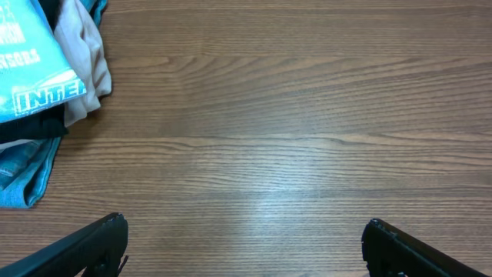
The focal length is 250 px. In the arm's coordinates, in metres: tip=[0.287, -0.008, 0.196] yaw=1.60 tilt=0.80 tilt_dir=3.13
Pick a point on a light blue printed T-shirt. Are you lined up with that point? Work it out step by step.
Light blue printed T-shirt: pixel (40, 81)
Spot straight below the gripper: (238, 227)
Gap right in the image ≈ -0.169 m
Gap up in the image ≈ 0.113 m
Image right, in the arm's axes = (cos(yaw), sin(yaw)) = (cos(1.60), sin(1.60)) = (-0.029, 1.000)
Image up, in the arm's axes = (-sin(yaw), cos(yaw)) = (-1.000, -0.029)
Move = gap right · image right + gap up · image up = -0.169 · (-0.029, 1.000) + 0.113 · (-1.000, -0.029) = (-0.108, -0.172) m
New position = tip + move = (0.287, -0.008) + (-0.108, -0.172) = (0.179, -0.180) m
Distance to move = √((-0.108)² + (-0.172)²) = 0.203 m
Lined up (within 0.02 m)? 0.203 ≥ 0.02, so no
